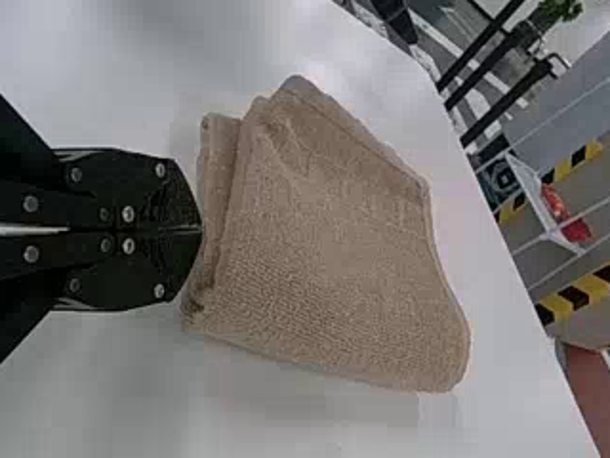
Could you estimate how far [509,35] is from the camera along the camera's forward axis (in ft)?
6.84

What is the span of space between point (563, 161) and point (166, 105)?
93.52 inches

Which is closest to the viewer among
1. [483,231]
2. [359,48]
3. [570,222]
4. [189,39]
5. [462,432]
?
[462,432]

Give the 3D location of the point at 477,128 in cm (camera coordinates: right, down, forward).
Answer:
(91.0, -52.8, 210.5)

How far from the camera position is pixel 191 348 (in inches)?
8.75

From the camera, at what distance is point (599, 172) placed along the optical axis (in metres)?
1.94

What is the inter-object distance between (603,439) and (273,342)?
243.6 cm

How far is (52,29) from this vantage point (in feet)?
0.99

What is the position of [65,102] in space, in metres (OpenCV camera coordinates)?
(-0.148, -0.079, 0.269)

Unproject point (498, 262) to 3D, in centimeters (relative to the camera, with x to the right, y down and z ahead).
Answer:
(22.8, 3.9, 46.8)

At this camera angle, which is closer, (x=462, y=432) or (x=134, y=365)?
(x=134, y=365)

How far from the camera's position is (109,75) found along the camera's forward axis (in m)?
0.30

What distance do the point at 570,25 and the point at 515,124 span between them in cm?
816.8

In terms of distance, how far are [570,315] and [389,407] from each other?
7.158 ft

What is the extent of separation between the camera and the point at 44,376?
0.18 metres

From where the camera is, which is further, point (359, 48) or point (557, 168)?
point (557, 168)

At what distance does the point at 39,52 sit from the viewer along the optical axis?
0.924 ft

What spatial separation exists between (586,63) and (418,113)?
222.3 centimetres

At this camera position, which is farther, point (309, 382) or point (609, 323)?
point (609, 323)

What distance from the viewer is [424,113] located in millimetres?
630

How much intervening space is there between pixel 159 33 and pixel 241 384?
0.30m

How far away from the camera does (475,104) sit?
14.197 feet

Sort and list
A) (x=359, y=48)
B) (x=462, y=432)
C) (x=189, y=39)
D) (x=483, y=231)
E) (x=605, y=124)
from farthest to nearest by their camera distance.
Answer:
(x=605, y=124) → (x=359, y=48) → (x=483, y=231) → (x=189, y=39) → (x=462, y=432)
